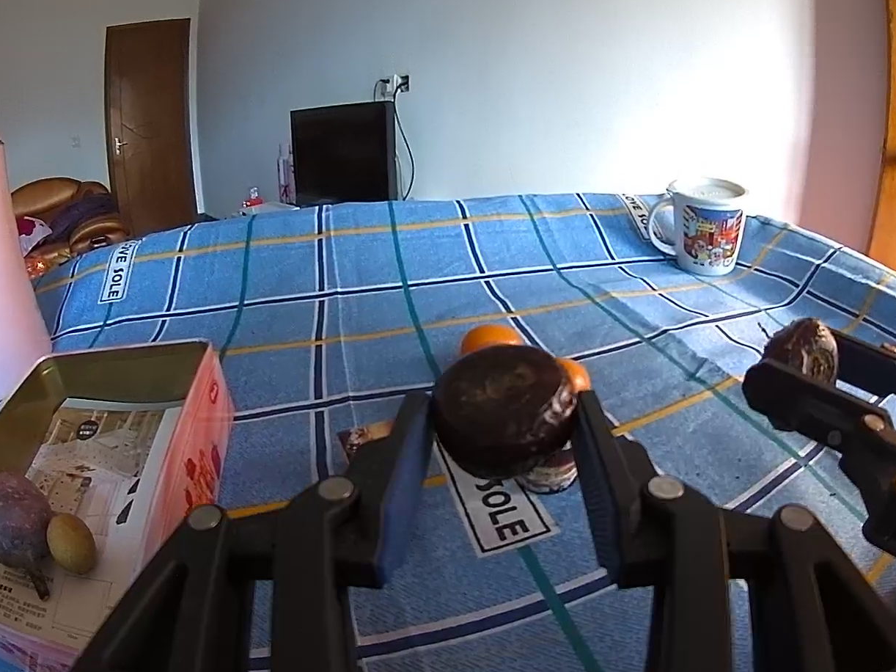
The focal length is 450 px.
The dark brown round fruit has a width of 3.7 cm.
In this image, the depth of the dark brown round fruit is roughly 10.5 cm.
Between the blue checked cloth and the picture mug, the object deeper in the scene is the picture mug.
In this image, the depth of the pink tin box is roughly 16.7 cm.
